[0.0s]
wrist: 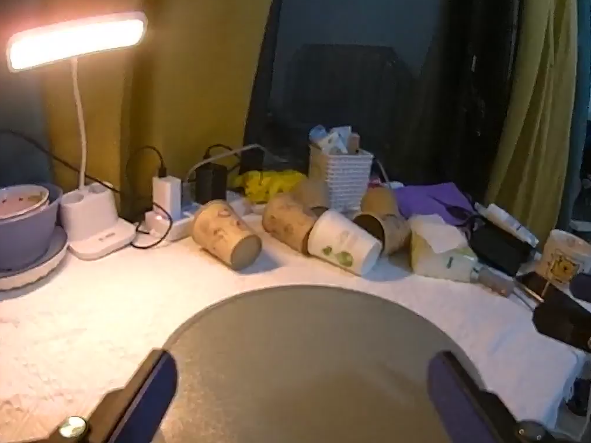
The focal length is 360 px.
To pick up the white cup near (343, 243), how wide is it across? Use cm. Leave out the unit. 6.2
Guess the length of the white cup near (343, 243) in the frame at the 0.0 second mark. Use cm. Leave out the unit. 9.9
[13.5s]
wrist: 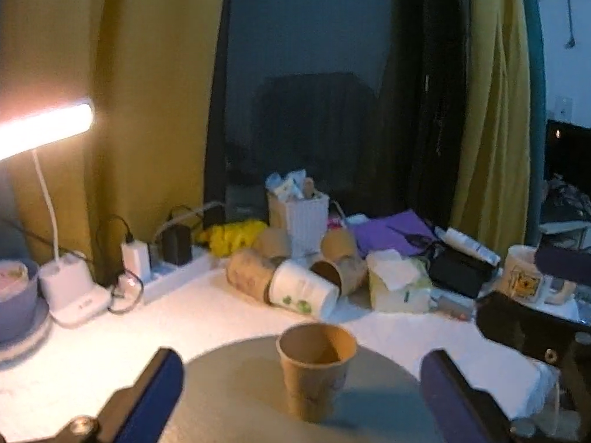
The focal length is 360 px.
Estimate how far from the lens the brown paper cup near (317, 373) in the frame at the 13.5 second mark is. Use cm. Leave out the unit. 29.6
